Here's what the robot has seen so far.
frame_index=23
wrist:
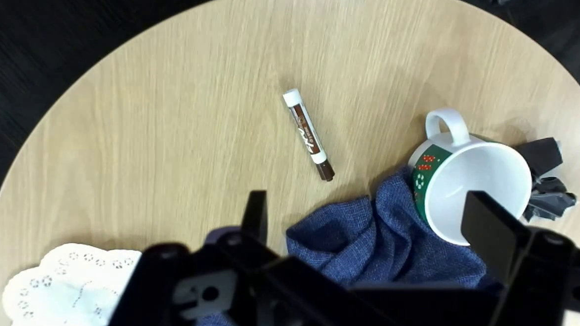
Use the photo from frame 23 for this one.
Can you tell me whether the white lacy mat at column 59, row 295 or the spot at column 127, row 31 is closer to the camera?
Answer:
The white lacy mat at column 59, row 295 is in front.
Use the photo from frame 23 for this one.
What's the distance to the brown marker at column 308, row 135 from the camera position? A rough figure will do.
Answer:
0.42 metres, roughly.
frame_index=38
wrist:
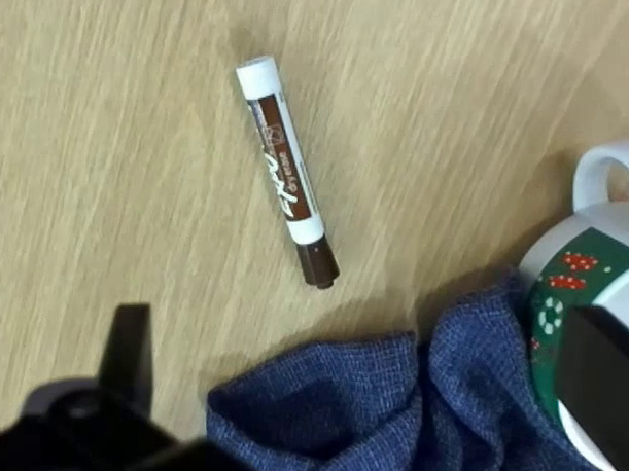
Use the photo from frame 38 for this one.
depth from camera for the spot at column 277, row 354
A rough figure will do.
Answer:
Close to 0.41 metres.
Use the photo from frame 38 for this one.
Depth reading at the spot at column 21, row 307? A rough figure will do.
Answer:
Estimated at 0.37 metres.
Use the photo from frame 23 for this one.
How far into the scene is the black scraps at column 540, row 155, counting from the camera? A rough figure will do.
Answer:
Depth: 0.43 metres.
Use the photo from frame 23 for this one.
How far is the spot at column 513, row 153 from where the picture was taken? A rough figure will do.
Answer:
Depth: 0.38 metres.
